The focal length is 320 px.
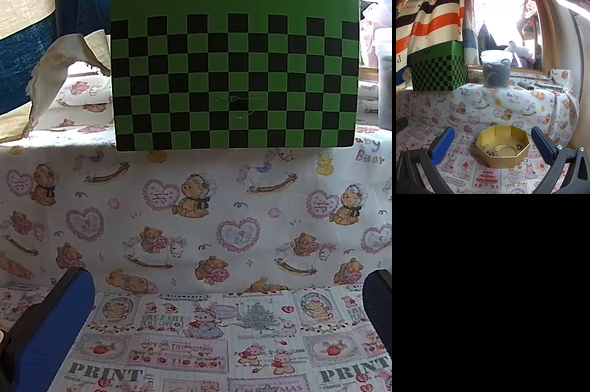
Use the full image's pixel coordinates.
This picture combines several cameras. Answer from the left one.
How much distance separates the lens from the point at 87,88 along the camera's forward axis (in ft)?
1.096

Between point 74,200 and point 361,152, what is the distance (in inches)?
9.64

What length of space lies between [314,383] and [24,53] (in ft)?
1.129

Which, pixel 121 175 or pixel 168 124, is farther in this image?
pixel 121 175

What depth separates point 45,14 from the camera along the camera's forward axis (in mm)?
228

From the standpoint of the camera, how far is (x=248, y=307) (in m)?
0.264

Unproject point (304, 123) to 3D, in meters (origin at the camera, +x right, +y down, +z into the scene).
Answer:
(0.075, -0.050, 0.208)

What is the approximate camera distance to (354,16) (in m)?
0.174

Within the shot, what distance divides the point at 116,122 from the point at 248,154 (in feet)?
0.331

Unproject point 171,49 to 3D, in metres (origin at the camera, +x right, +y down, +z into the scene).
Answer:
(-0.017, -0.095, 0.191)

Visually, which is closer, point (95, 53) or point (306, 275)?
point (95, 53)

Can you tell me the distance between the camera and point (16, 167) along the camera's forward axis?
0.251m

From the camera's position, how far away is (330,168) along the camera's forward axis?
0.782ft

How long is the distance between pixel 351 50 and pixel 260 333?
0.223 metres

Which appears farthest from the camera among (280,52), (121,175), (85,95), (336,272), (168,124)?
(85,95)

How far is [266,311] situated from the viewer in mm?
255

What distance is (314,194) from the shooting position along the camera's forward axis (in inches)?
9.77
